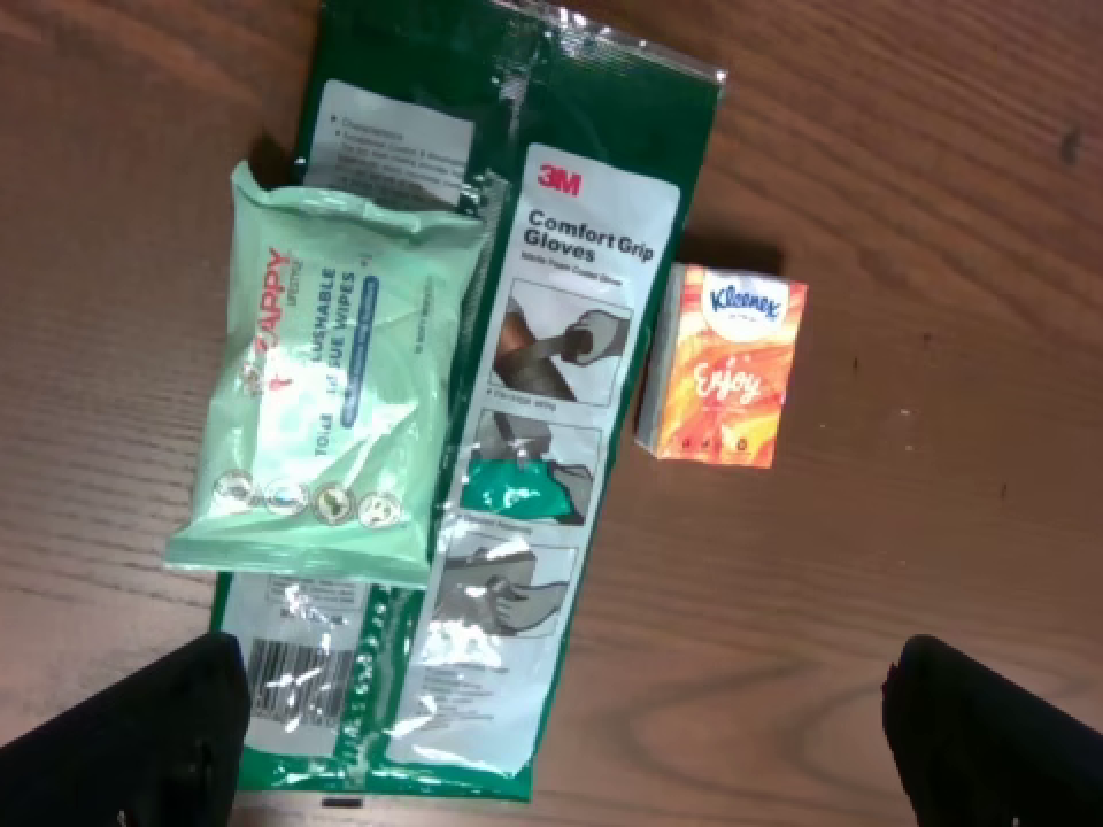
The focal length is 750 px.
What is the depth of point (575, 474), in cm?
28.2
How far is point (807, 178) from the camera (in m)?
0.30
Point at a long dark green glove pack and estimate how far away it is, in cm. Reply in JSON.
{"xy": [497, 113], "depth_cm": 25.0}
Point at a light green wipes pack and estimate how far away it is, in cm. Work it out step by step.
Pixel: (350, 272)
Edges: (296, 573), (362, 197)
Apparent size = √((362 - 296)² + (573 - 197)²) = 382 px
True size ≈ 12.4 cm
Distance = focal length · true size / apparent size = 750 · 12.4 / 382 = 24.3 cm
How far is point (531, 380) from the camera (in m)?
0.27
